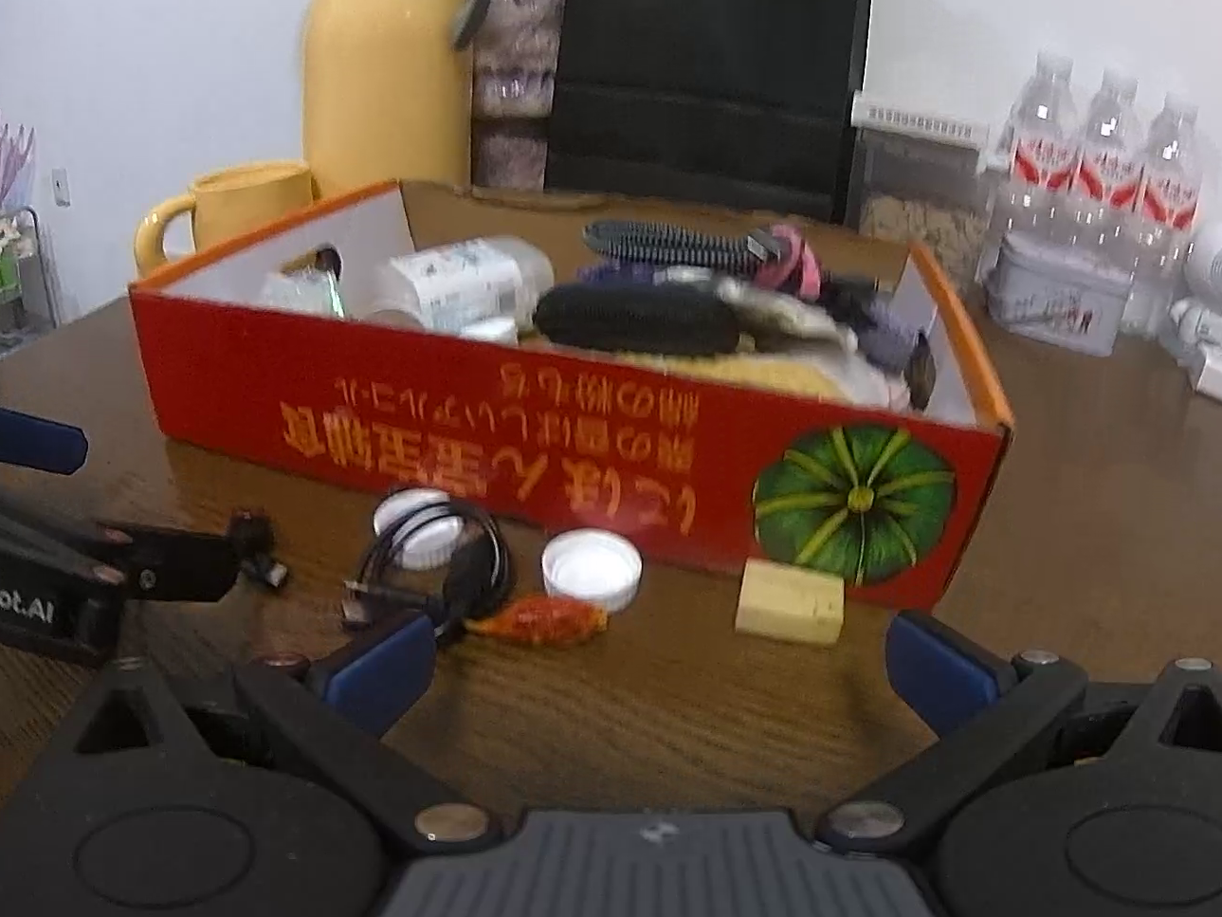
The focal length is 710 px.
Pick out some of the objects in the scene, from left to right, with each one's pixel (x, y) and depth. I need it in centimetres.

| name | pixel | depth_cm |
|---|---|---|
| yellow mug | [224, 204] | 39.2 |
| white round cap | [431, 546] | 21.1 |
| white plastic bottle | [449, 288] | 32.8 |
| coiled black cable | [480, 580] | 19.6 |
| white round cap | [500, 329] | 31.6 |
| orange wrapped candy | [531, 619] | 18.9 |
| white round cap | [602, 569] | 21.0 |
| coiled black cable | [656, 244] | 23.9 |
| red cardboard box | [694, 471] | 20.5 |
| clear plastic water bottle | [1039, 142] | 48.7 |
| clear plastic water bottle | [1107, 180] | 47.6 |
| clear plastic water bottle | [1156, 237] | 47.8 |

